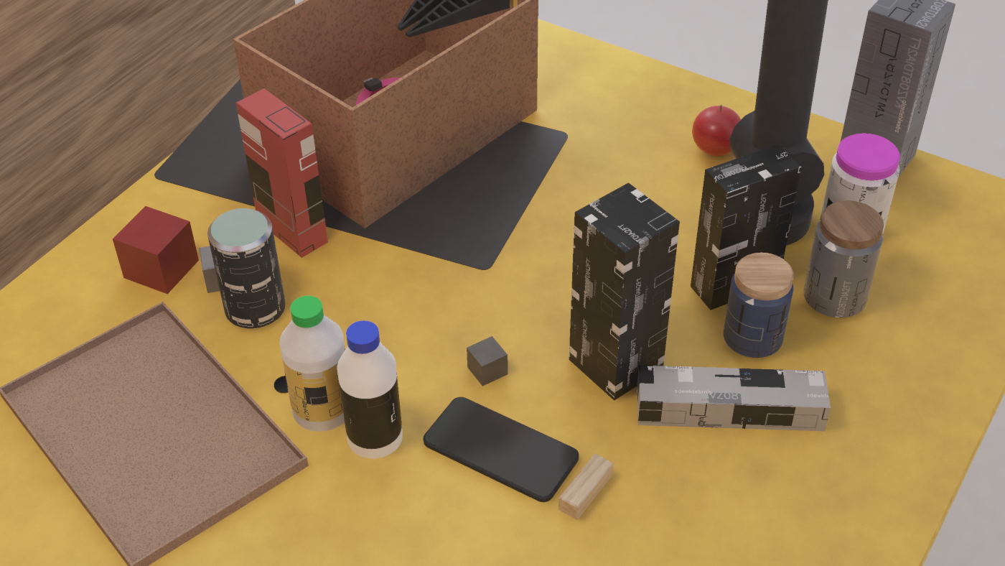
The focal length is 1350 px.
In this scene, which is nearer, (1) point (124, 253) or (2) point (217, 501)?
(2) point (217, 501)

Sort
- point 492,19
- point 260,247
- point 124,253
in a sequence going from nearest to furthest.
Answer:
1. point 260,247
2. point 124,253
3. point 492,19

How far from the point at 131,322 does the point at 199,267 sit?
11.1 cm

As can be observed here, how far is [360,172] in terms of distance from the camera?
1.503 m

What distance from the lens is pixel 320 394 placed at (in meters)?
1.310

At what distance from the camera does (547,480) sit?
1.292 m

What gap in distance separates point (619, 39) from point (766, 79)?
158.9 centimetres

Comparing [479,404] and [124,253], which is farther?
[124,253]

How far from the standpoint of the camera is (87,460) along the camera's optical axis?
1321 millimetres

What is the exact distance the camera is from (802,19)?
4.384 ft

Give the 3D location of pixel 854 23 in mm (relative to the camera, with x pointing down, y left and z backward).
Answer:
(-578, -784, -2996)

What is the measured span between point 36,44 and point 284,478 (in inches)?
29.03

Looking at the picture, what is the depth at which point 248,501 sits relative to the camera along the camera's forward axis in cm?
128.6

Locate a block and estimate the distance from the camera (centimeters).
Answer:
[487,360], 137.3 centimeters

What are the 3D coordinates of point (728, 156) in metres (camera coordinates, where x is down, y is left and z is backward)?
(-0.155, -0.277, -1.649)

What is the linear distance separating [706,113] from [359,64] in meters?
0.445

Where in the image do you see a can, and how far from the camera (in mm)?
[247,268], 1381 mm

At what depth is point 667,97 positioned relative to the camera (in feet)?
5.689

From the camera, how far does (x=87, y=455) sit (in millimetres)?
1326
